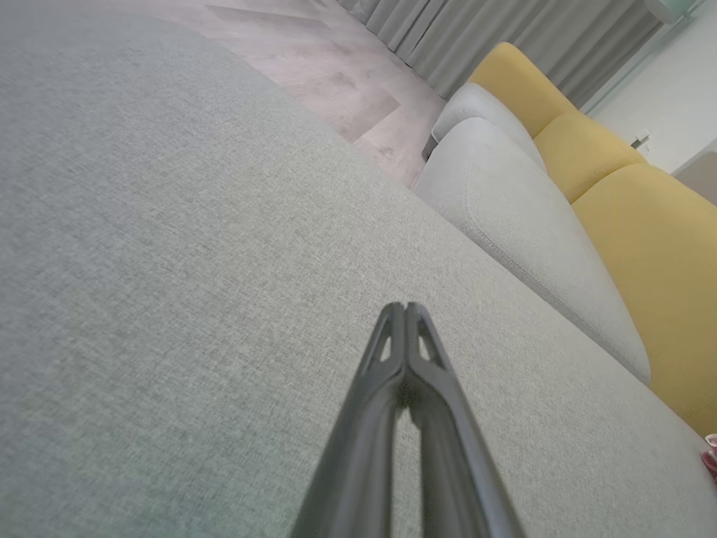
point (x=336, y=284) vs point (x=223, y=301) closest = point (x=223, y=301)
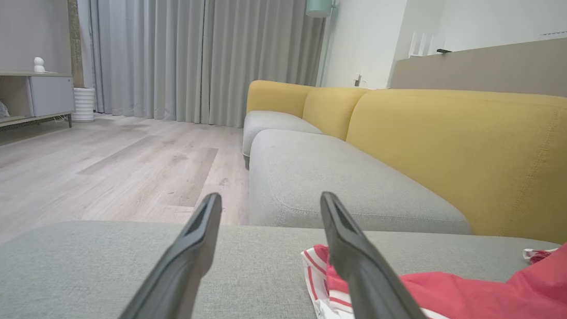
point (x=253, y=191) vs point (x=110, y=36) closest = point (x=253, y=191)
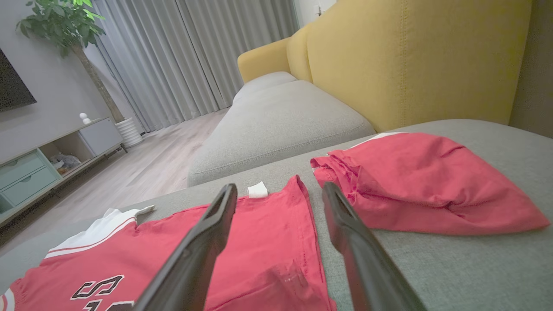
point (x=112, y=84) vs point (x=86, y=38) closest = point (x=86, y=38)
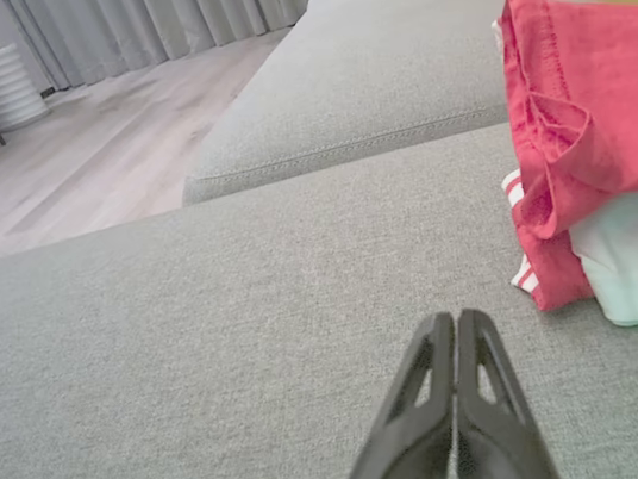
point (x=36, y=70) vs point (x=425, y=477) closest = point (x=425, y=477)
